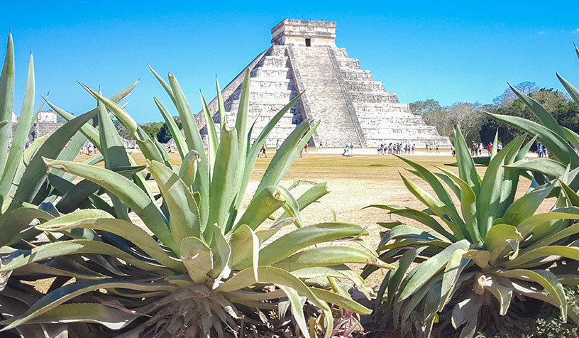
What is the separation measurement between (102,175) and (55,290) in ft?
1.71

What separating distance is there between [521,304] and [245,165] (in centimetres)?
144

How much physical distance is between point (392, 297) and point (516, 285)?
60 centimetres

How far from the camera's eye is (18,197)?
251 cm

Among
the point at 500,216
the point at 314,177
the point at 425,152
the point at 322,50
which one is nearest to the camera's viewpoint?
the point at 500,216

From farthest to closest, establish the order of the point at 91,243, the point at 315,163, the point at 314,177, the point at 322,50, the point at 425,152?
the point at 322,50 → the point at 425,152 → the point at 315,163 → the point at 314,177 → the point at 91,243

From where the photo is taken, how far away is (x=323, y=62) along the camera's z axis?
53.5m

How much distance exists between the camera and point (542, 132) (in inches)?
122

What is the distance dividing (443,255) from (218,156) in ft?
3.44

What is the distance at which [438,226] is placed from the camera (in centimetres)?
296

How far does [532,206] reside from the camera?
8.28 ft

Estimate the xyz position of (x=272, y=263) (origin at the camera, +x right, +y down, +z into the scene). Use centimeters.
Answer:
(-7, 37, 233)

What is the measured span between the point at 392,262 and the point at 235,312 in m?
1.04

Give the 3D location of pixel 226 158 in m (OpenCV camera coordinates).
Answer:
(-0.24, -0.04, 2.30)

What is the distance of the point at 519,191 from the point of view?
10.4 m

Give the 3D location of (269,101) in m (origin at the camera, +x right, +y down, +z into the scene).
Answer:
(-1.49, -5.24, 46.63)

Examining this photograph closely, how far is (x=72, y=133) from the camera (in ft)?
7.80

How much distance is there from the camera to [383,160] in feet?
86.5

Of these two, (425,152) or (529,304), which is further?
(425,152)

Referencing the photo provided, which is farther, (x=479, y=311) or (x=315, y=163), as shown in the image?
(x=315, y=163)

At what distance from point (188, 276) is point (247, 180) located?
0.55m

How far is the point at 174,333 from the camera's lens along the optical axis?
2.37m

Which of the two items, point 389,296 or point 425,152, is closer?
point 389,296
